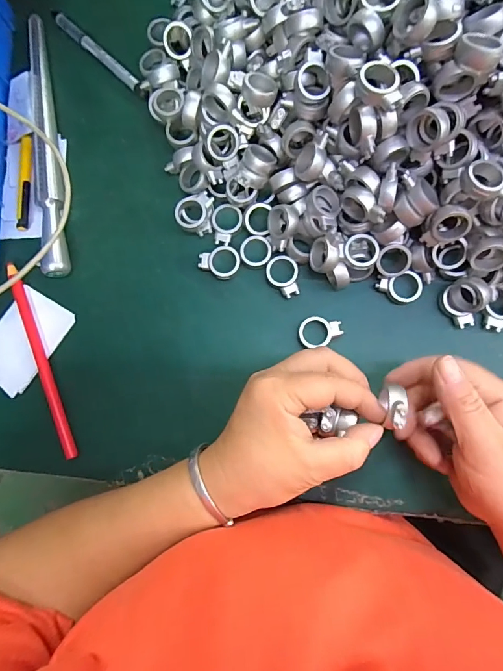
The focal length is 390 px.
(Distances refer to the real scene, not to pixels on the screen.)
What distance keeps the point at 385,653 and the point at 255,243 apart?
26.7cm

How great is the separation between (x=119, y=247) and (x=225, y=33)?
0.182 meters

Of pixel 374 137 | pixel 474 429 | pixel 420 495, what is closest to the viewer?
pixel 474 429

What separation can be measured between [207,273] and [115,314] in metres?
0.086

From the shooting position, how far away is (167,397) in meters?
0.323

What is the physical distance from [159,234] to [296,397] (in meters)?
0.195

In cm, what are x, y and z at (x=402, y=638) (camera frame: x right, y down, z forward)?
(7.2, 14.3, 18.8)

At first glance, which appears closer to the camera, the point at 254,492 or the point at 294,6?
the point at 254,492

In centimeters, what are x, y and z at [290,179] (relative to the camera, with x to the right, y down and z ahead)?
(3.0, -12.0, 29.8)

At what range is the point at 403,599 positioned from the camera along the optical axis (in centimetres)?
20.6

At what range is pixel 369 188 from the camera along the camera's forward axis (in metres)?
0.269

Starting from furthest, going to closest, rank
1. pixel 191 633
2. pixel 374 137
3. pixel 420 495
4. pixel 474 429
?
1. pixel 420 495
2. pixel 374 137
3. pixel 474 429
4. pixel 191 633

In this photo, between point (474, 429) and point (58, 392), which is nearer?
point (474, 429)

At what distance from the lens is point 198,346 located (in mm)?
323

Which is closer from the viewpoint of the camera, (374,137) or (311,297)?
(374,137)

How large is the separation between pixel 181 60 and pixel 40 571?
0.389 metres

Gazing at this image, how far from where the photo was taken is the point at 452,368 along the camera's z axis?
0.227 metres

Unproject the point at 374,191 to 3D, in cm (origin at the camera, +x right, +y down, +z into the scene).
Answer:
(8.5, -10.0, 26.9)

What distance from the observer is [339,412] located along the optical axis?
0.794ft

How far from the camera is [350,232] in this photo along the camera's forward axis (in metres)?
0.294

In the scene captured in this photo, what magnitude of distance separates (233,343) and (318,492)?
133 millimetres

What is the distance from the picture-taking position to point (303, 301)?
0.316m

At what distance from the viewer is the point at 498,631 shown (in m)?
0.197
